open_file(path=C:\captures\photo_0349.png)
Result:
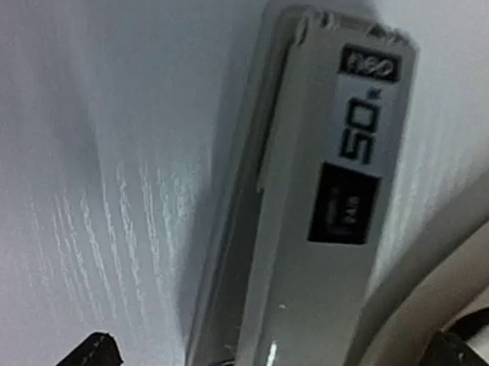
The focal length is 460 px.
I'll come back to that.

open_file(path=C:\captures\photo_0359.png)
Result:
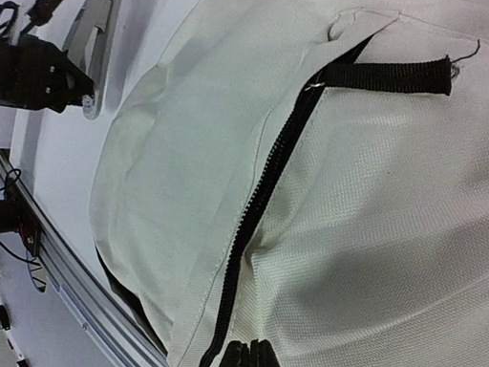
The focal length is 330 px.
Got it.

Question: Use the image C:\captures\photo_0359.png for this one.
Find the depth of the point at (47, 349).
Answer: 54.5 cm.

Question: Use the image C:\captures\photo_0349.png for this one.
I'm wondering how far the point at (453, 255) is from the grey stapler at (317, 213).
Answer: 8.1 cm.

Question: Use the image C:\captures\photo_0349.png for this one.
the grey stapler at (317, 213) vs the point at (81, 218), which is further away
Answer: The point at (81, 218).

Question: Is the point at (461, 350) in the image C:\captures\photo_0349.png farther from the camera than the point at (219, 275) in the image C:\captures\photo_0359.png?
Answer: No.

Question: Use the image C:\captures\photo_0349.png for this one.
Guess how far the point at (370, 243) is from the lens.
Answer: 9.6 cm.

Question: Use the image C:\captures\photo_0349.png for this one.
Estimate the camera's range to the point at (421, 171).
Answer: 13.7 cm.

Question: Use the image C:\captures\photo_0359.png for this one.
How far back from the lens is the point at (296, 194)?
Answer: 11.3 cm.

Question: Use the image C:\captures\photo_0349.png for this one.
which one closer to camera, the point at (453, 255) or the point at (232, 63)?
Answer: The point at (232, 63).

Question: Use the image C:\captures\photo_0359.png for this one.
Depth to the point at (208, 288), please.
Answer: 16.7 cm.

